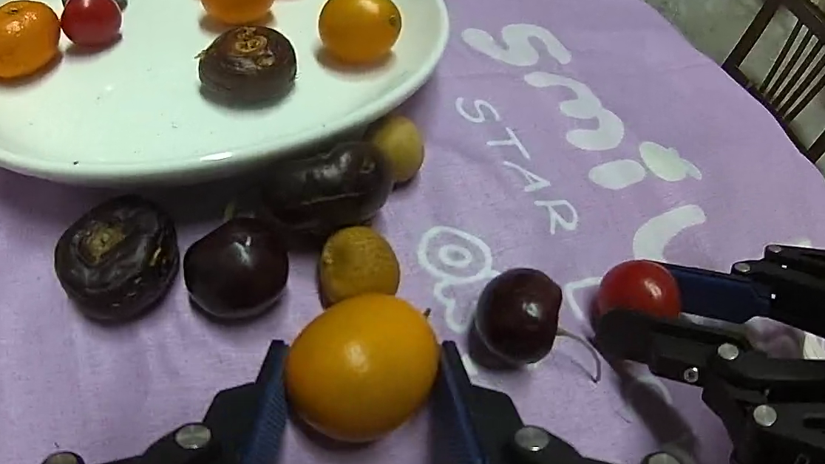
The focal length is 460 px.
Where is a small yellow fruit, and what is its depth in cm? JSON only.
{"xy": [358, 262], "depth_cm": 12.7}
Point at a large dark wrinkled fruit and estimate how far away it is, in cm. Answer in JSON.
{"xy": [116, 262], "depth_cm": 11.5}
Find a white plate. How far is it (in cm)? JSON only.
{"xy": [124, 112], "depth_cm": 16.6}
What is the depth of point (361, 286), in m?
0.126
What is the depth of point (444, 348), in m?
0.118
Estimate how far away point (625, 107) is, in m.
0.231
